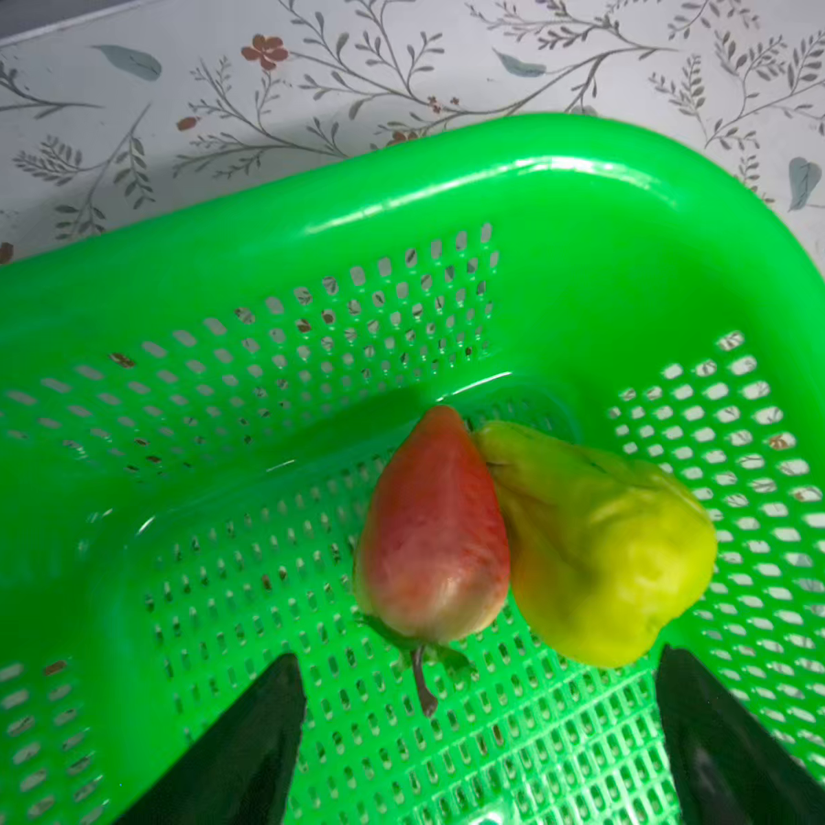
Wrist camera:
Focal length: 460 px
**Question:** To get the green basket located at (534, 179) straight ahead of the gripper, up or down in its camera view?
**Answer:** up

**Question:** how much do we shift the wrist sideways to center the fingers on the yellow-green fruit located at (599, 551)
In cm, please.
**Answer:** 3.4 to the right

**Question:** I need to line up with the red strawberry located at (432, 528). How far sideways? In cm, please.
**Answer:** 1.3 to the left

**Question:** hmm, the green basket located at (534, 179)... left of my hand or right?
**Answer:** right

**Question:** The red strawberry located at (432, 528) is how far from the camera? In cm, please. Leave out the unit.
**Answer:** 13.2

